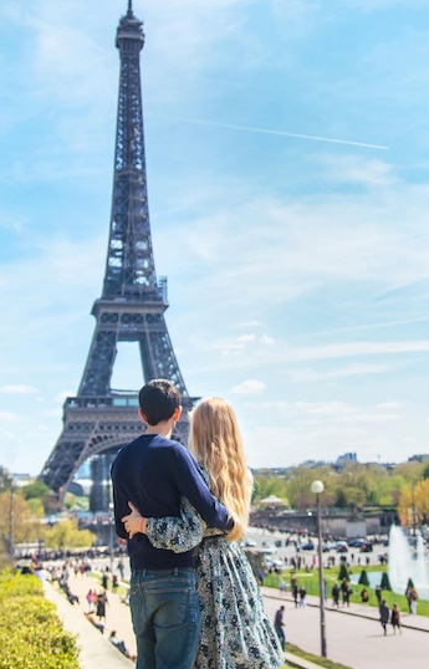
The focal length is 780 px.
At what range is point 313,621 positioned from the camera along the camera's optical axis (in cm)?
3077

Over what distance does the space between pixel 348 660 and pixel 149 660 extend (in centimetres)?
1945

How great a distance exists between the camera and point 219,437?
528cm

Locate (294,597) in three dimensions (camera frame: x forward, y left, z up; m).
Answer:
(36.57, -3.73, -12.35)

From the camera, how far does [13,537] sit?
6704 cm

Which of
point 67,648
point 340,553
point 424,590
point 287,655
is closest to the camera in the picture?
point 67,648

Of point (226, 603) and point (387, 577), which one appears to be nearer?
point (226, 603)

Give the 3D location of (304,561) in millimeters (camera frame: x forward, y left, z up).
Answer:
(59053, -6765, -17200)

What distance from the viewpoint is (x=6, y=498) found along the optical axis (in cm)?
7888

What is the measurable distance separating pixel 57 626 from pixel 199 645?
817 cm

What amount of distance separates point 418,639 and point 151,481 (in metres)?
24.0

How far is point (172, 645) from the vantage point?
15.3 ft

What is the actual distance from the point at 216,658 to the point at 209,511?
3.10 ft

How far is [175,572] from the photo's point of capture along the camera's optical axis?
474 centimetres

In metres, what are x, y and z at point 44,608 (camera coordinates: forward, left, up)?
(15.20, 3.31, -5.34)

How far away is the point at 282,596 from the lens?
40024mm

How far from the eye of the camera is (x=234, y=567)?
4980 millimetres

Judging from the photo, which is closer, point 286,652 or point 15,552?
point 286,652

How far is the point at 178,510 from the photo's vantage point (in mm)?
4846

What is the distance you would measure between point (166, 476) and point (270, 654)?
1.32 meters

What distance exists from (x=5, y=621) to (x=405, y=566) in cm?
4455

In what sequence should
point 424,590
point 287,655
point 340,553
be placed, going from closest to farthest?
point 287,655 → point 424,590 → point 340,553

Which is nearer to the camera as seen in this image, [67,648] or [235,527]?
[235,527]
